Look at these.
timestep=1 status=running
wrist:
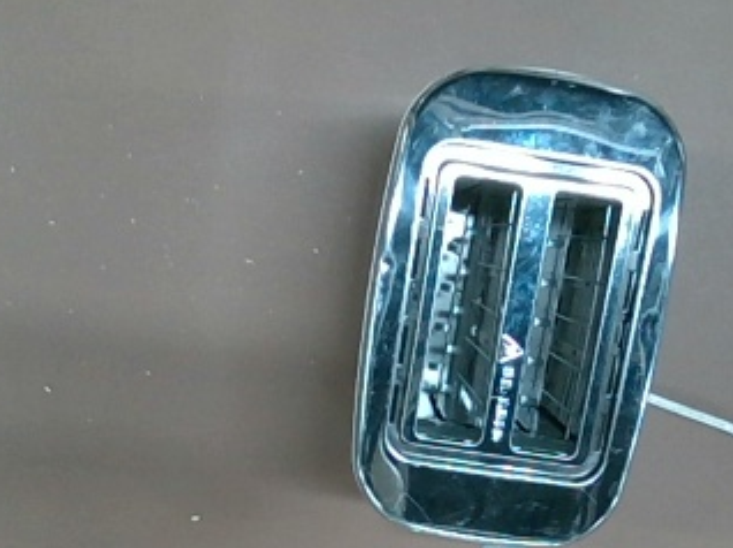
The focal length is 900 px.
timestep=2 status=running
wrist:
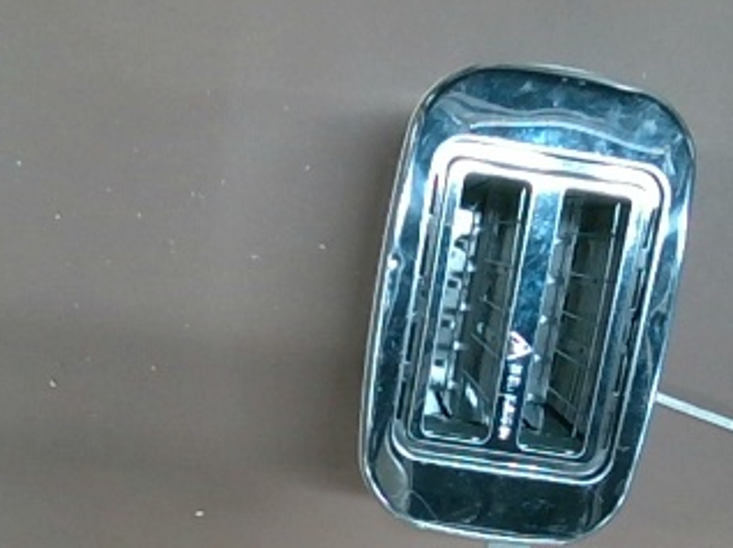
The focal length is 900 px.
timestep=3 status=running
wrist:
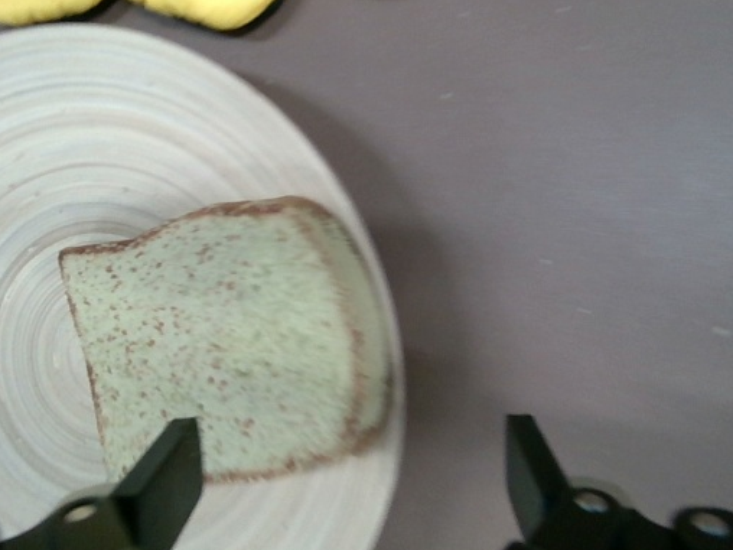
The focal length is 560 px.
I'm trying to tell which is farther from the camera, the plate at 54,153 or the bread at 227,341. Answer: the plate
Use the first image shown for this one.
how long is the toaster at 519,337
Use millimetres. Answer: approx. 242 millimetres
